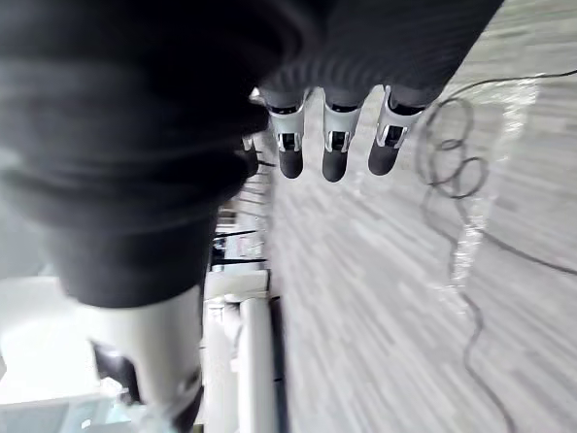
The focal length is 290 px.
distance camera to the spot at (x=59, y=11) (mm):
40
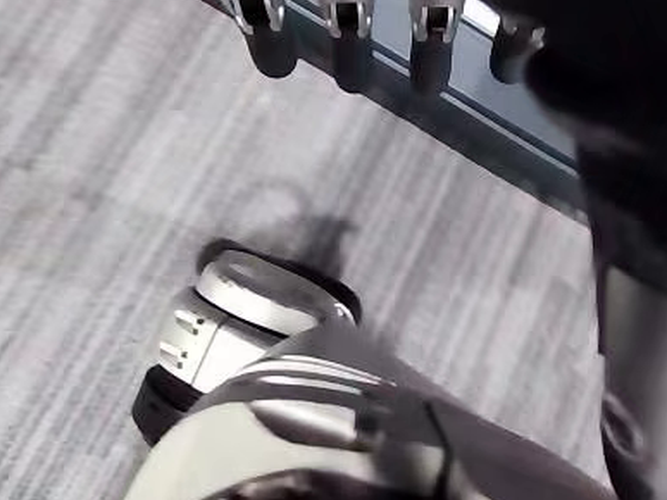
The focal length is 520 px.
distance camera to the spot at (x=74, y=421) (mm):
572
